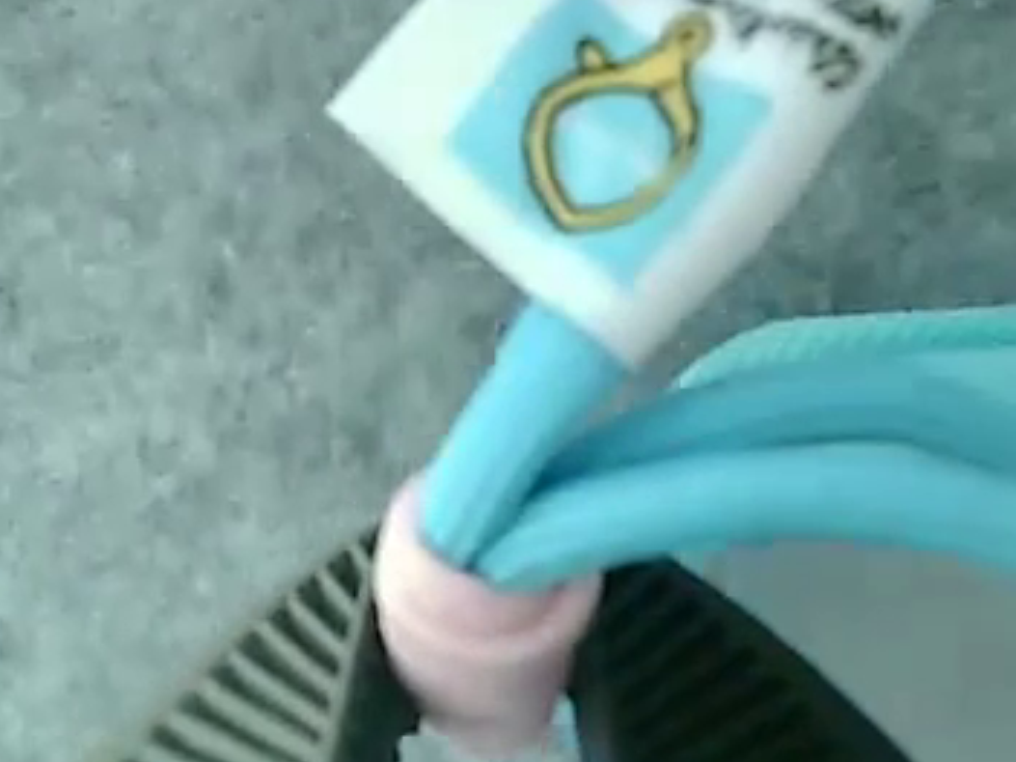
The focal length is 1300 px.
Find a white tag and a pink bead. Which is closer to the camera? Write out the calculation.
White tag: pixel (623, 82), depth ≈ 8.0 cm
Pink bead: pixel (481, 656), depth ≈ 10.3 cm
Comparison: 8.0 < 10.3
Answer: white tag
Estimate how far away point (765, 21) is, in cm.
7.8
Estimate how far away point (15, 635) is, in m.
0.172
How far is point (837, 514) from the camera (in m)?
0.094
